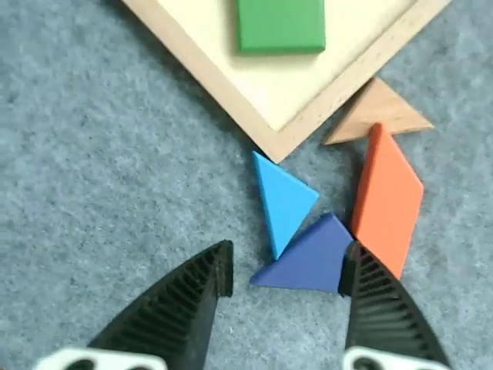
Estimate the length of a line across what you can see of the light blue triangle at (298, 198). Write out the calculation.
True size ≈ 2.4 cm
Opposite edges: (263, 206), (318, 194)
Apparent size = √((318 - 263)² + (206 - 194)²) = 56 px
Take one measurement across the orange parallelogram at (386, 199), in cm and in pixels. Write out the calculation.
True size ≈ 2.7 cm
Opposite edges: (357, 193), (420, 207)
Apparent size = √((420 - 357)² + (207 - 193)²) = 65 px
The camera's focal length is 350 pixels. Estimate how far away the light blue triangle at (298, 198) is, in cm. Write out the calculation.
Distance from the camera = focal length · true size / apparent size = 350 · 2.4 / 56 = 15.0 cm
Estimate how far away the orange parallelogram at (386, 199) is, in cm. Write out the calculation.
Distance from the camera = focal length · true size / apparent size = 350 · 2.7 / 65 = 14.5 cm
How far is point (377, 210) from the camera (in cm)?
14.6
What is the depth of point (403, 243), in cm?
15.2
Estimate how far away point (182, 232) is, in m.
0.156
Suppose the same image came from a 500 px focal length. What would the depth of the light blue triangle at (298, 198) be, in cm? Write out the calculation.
Distance from the camera = focal length · true size / apparent size = 500 · 2.4 / 56 = 21.4 cm
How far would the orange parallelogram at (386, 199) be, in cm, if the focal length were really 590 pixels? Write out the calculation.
Distance from the camera = focal length · true size / apparent size = 590 · 2.7 / 65 = 24.5 cm
